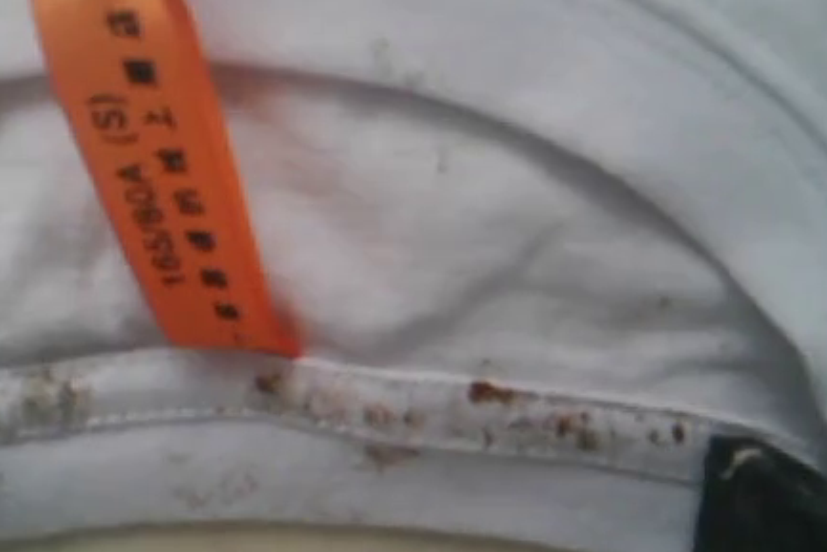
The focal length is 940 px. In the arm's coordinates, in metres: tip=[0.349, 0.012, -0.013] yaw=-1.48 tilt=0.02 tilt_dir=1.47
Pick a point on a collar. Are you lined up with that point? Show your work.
Collar: at (352, 430)
Where the gripper would land: (342, 500)
Gap right in the image ≈ 0.001 m
Gap up in the image ≈ 0.012 m
Image right, in the arm's axes = (cos(yaw), sin(yaw)) = (cos(-1.48), sin(-1.48)) = (0.091, -0.996)
Image up, in the arm's axes = (-sin(yaw), cos(yaw)) = (0.996, 0.091)
Move = gap right · image right + gap up · image up = 0.001 · (0.091, -0.996) + 0.012 · (0.996, 0.091) = (0.012, 0.000) m
Goal = tip + move = (0.349, 0.012) + (0.012, 0.000) = (0.361, 0.012) m
Distance to move = √(0.012² + 0.000²) = 0.012 m
Lined up (within 0.02 m)? 0.012 < 0.02, so yes
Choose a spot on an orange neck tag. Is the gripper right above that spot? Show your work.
Orange neck tag: at (151, 142)
Where the gripper would land: (342, 500)
Gap right in the image ≈ -0.020 m
Gap up in the image ≈ 0.049 m
Image right, in the arm's axes = (cos(yaw), sin(yaw)) = (cos(-1.48), sin(-1.48)) = (0.091, -0.996)
Image up, in the arm's axes = (-sin(yaw), cos(yaw)) = (0.996, 0.091)
Move = gap right · image right + gap up · image up = -0.020 · (0.091, -0.996) + 0.049 · (0.996, 0.091) = (0.047, 0.024) m
Goal = tip + move = (0.349, 0.012) + (0.047, 0.024) = (0.396, 0.036) m
Distance to move = √(0.047² + 0.024²) = 0.053 m
Lined up (within 0.02 m)? 0.053 ≥ 0.02, so no
